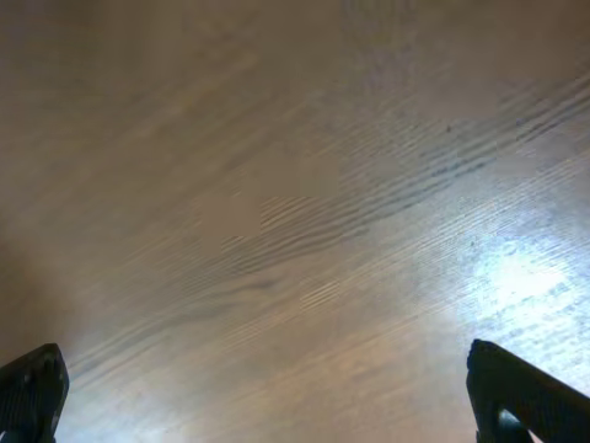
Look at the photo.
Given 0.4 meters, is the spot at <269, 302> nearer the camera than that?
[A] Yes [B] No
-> A
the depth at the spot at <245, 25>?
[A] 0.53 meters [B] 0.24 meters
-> B
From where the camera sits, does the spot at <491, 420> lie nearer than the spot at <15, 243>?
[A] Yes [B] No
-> A
